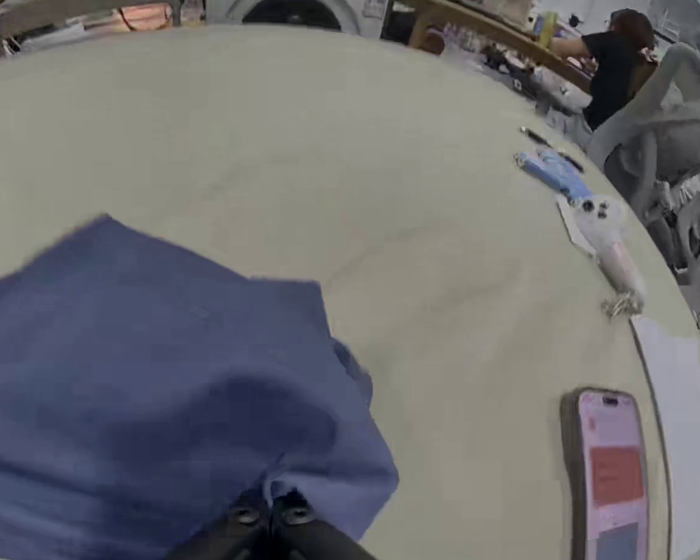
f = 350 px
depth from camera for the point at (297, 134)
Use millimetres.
283 millimetres
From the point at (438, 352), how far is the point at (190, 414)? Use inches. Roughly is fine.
5 inches
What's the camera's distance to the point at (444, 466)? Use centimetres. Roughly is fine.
14 centimetres
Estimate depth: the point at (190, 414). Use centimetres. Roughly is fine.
11 centimetres
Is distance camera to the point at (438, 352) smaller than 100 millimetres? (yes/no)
no
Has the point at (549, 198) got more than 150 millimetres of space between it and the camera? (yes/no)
yes
